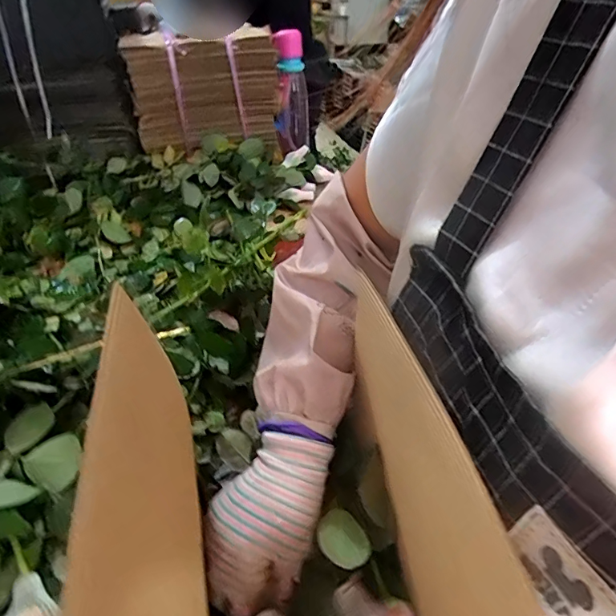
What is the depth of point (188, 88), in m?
0.89
